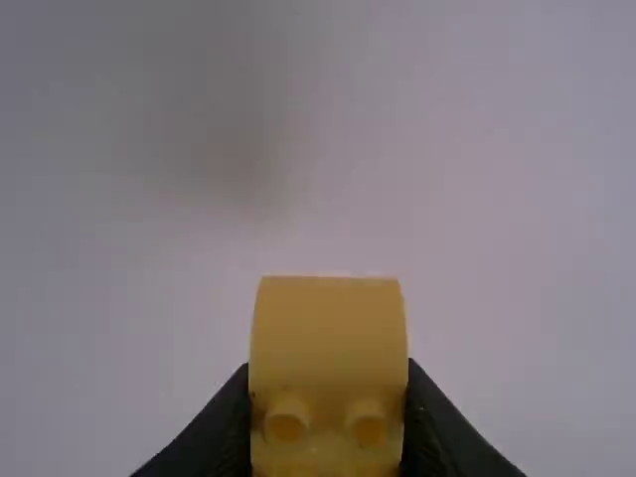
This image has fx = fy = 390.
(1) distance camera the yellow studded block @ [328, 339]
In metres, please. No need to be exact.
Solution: It's roughly 0.08 m from the lens.
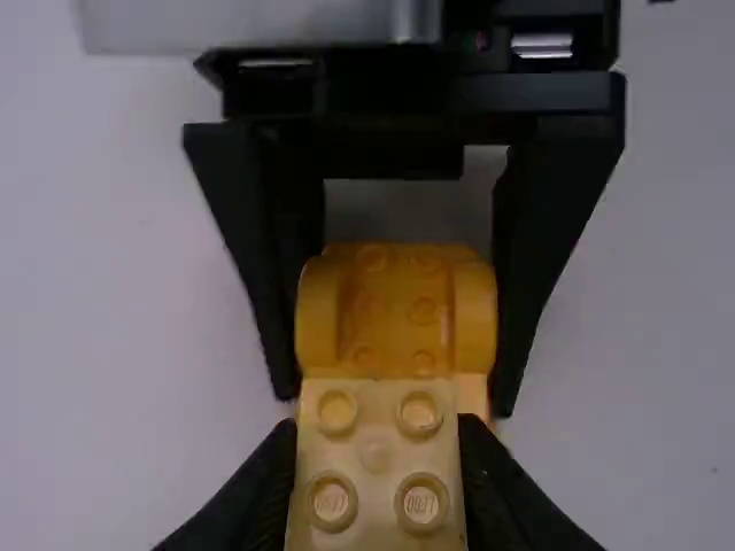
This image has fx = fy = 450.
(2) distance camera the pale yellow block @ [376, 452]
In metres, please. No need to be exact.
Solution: It's roughly 0.08 m from the lens.
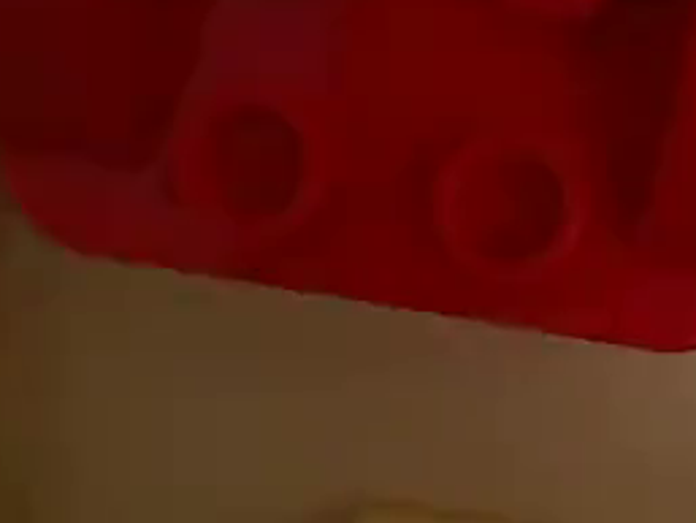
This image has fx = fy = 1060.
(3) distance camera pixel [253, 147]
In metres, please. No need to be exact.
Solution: It's roughly 0.07 m from the lens.
